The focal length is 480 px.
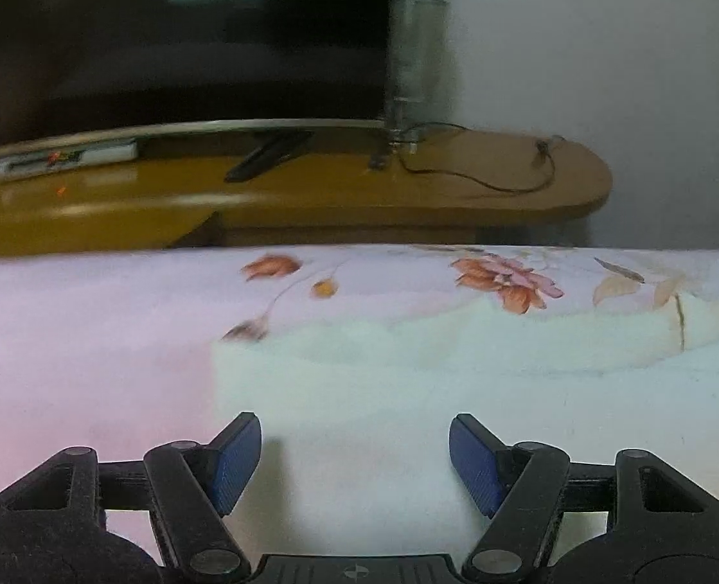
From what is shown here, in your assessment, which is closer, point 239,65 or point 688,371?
point 688,371

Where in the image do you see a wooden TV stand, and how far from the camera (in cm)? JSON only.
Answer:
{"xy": [421, 192], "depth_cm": 64.1}

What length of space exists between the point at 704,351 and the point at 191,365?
28.5cm

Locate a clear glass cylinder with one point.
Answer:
[415,57]

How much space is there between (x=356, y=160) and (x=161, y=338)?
1.831 ft

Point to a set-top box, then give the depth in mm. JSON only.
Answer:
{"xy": [65, 164], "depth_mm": 661}

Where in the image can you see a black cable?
(498, 188)

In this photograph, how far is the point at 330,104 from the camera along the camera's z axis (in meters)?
0.678

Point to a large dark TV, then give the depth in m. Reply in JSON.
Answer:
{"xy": [100, 6], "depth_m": 0.535}

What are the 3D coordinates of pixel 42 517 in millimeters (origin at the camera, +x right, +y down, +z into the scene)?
(-52, 37, 61)

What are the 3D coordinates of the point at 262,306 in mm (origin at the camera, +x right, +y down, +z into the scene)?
(-52, 7, 255)

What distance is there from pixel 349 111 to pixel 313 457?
0.610 metres

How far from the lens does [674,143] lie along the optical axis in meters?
1.016

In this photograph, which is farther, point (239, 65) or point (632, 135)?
point (632, 135)

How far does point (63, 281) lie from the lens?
0.266 m

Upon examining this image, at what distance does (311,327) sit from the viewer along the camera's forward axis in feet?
0.791

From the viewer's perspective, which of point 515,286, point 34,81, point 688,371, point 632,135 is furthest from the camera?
point 632,135

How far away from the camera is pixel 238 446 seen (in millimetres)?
116

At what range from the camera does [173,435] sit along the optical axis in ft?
0.578

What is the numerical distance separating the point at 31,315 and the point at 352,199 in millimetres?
434

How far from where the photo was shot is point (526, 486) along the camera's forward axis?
0.272ft

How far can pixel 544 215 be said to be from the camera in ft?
2.098

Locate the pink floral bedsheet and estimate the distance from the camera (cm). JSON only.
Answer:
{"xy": [4, 378], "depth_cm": 18.9}
